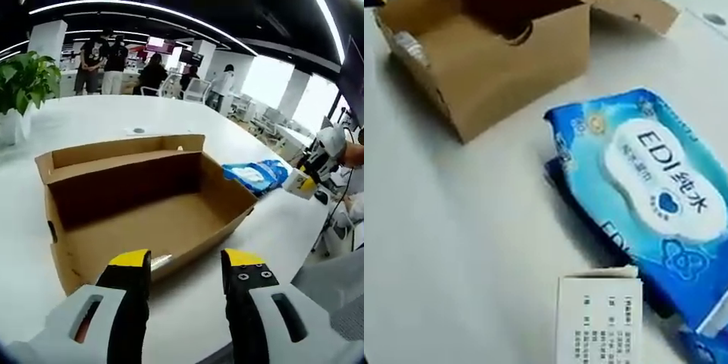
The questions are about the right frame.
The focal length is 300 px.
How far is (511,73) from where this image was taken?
0.840 feet

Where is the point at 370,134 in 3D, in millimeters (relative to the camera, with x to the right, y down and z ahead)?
(-208, -65, 313)

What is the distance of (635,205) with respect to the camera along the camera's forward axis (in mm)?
186

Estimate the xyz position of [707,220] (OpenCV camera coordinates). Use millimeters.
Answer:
(109, 23, 183)

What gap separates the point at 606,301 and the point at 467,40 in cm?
39.9

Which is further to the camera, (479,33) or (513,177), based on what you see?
(479,33)

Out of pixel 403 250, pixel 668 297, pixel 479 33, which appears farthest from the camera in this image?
pixel 479 33

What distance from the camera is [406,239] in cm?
23.9

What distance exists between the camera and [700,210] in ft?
0.611

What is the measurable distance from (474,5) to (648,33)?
0.277 metres

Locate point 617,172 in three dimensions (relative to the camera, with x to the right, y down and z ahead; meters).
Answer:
(0.047, -0.007, 0.199)

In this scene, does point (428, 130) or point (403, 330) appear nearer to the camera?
point (403, 330)

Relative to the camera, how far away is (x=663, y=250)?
0.172 metres

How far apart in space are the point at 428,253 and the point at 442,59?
0.261 metres

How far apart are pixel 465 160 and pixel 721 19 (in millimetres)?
461

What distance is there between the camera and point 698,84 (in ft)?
1.002

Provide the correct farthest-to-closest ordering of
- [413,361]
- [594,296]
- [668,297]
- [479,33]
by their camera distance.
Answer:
[479,33] → [413,361] → [668,297] → [594,296]

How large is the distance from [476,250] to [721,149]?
0.788 ft

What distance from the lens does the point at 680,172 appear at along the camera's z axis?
202 mm

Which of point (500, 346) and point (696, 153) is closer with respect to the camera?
point (500, 346)

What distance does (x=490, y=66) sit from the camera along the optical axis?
23.6cm

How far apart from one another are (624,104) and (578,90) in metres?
0.081

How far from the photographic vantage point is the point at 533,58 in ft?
0.846
